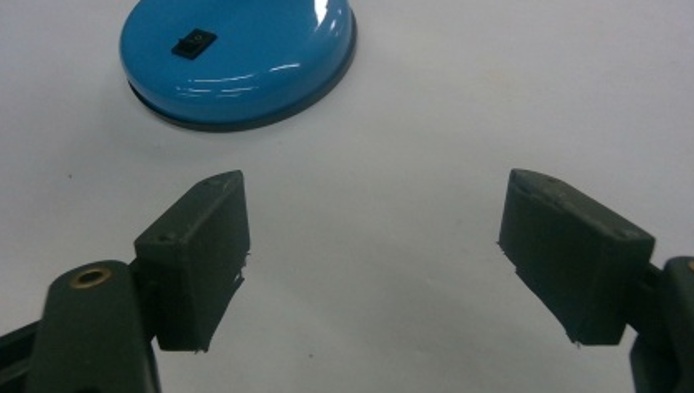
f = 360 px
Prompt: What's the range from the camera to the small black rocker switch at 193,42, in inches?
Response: Approx. 7.7 in.

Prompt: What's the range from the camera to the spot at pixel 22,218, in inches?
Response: Approx. 7.0 in.

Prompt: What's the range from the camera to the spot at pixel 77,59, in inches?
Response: Approx. 9.3 in.

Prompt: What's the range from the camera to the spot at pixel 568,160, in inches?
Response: Approx. 6.9 in.

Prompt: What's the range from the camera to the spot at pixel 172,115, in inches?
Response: Approx. 7.7 in.

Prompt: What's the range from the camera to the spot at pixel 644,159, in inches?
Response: Approx. 6.8 in.

